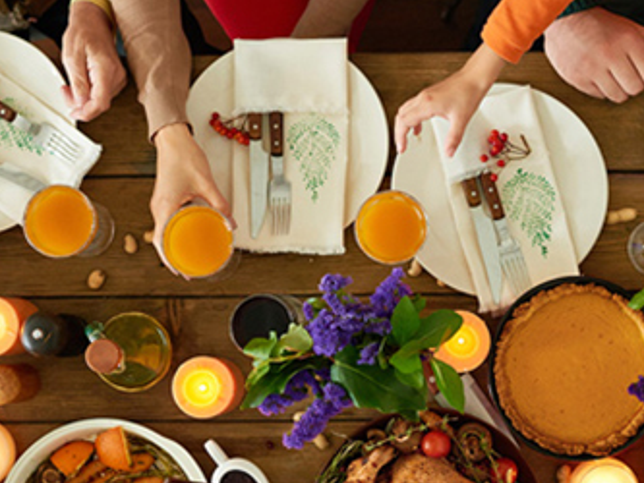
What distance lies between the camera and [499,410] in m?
1.04

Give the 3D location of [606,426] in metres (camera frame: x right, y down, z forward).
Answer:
(0.40, 0.26, 1.03)

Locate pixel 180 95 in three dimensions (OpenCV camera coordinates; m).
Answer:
(-0.22, -0.24, 1.25)

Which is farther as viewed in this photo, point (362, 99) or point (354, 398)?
point (362, 99)

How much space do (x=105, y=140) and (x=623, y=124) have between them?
0.86 meters

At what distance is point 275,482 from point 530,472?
15.6 inches

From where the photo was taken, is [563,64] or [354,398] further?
[563,64]

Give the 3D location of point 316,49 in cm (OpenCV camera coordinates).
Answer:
(-1, -31, 124)

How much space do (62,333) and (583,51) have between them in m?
0.93

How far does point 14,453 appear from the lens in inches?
48.5

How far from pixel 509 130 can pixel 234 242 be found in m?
0.47

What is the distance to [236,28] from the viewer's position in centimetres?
168

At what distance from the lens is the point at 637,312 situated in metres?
1.02

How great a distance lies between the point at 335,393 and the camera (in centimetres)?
83

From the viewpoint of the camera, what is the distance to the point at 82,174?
127 cm

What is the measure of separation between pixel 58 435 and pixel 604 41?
3.39 ft

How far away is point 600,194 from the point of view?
3.78 feet

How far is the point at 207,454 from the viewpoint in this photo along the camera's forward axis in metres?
1.19

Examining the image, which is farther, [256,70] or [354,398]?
[256,70]

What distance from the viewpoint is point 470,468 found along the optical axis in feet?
3.26

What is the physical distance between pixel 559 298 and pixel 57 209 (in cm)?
78
